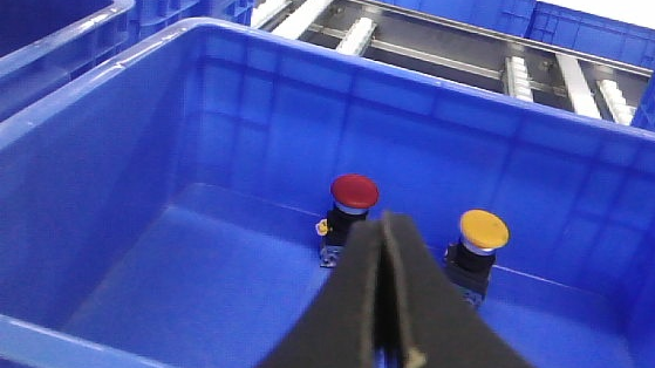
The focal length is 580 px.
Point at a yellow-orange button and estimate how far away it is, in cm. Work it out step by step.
Position in the image: (483, 227)
Endpoints: (461, 218), (507, 241)
Apparent size = √((507 − 461)² + (241 − 218)²) = 51 px
True size ≈ 3.7 cm
Depth = focal length × true size ÷ apparent size = 580 × 3.7 ÷ 51 = 42.1 cm
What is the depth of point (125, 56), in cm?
38.9
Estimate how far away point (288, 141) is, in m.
0.501
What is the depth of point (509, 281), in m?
0.504
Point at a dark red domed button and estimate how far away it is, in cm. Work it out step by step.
Position in the image: (353, 190)
Endpoints: (331, 191), (377, 191)
Apparent size = 377 − 331 = 46 px
True size ≈ 3.7 cm
Depth = focal length × true size ÷ apparent size = 580 × 3.7 ÷ 46 = 46.7 cm
